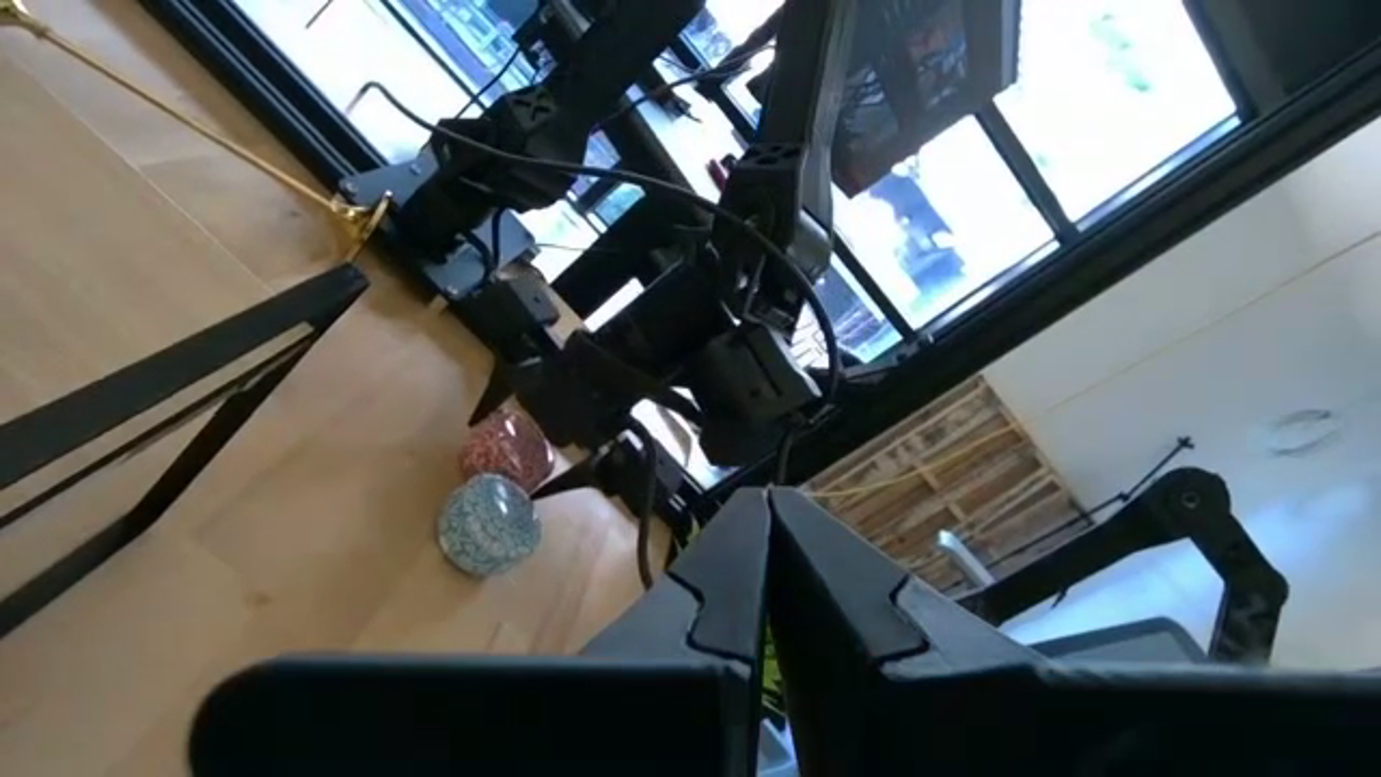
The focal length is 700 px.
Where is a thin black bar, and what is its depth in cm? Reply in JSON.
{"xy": [89, 413], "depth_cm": 15.1}
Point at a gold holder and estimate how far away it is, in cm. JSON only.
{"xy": [357, 216], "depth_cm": 53.0}
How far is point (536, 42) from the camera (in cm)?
105.2
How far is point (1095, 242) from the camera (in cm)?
52.1
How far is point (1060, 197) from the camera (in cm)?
322.5
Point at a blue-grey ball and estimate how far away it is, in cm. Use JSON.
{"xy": [486, 525], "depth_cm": 43.0}
